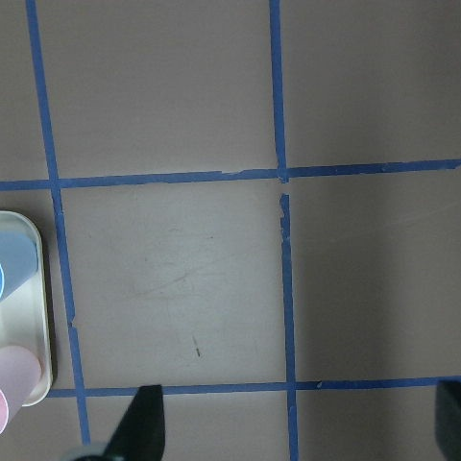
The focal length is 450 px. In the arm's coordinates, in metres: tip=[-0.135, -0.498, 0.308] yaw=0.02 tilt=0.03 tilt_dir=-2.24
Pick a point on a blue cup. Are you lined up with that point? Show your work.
Blue cup: at (5, 259)
Going straight down, the gripper lands at: (281, 246)
Offset right in the picture ≈ -0.255 m
Offset up in the picture ≈ 0.005 m (measured parallel to the ground, though from here the point appears below the landing spot)
Picture right, in the arm's axes = (cos(yaw), sin(yaw)) = (cos(0.02), sin(0.02)) = (1.000, 0.020)
Picture up, in the arm's axes = (-sin(yaw), cos(yaw)) = (-0.020, 1.000)
Move = offset right · picture right + offset up · picture up = -0.255 · (1.000, 0.020) + 0.005 · (-0.020, 1.000) = (-0.255, 0.000) m
Target = tip + move = (-0.135, -0.498) + (-0.255, 0.000) = (-0.390, -0.498) m
Length of the move = √((-0.255)² + 0.000²) = 0.255 m
Lined up (within 0.02 m)? 0.255 ≥ 0.02, so no
